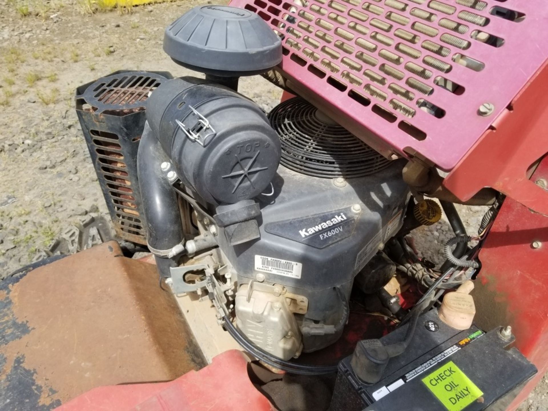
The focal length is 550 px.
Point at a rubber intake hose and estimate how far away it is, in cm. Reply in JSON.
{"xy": [157, 201], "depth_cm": 82.5}
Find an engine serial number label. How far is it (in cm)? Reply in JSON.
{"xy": [278, 266], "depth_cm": 73.9}
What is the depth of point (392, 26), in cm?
69.6
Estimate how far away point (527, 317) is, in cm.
73.8
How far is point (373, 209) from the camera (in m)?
0.770
